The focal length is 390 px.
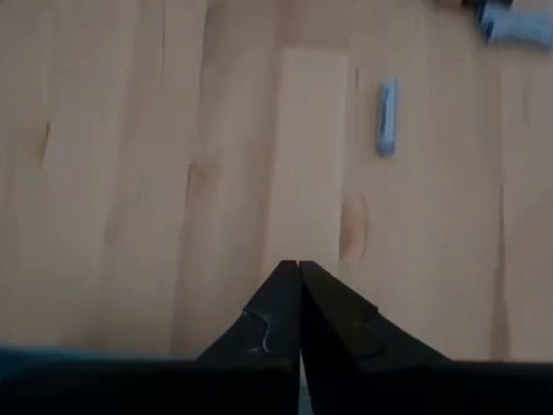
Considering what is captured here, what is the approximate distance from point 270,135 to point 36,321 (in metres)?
0.175

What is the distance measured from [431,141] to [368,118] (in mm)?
40

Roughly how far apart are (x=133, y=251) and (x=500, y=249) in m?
0.210

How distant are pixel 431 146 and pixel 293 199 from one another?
8.8 centimetres

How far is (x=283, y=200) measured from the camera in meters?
0.231

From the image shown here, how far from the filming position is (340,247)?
22.7 centimetres

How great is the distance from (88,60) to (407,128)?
0.205m

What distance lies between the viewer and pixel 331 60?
0.808 ft

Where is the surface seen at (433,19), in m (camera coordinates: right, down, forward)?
(0.098, -0.117, 0.251)

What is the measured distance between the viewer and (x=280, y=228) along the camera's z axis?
229 millimetres

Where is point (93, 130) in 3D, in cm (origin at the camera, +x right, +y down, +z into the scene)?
(-11.4, -4.8, 23.9)

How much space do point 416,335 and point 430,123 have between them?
123 millimetres

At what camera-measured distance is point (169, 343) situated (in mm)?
217

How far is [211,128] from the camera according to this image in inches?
9.41

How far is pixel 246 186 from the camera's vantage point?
9.18 inches

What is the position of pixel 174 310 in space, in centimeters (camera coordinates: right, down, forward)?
(-5.8, 5.9, 22.1)

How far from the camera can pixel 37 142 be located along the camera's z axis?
238 mm

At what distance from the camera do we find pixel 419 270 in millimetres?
225
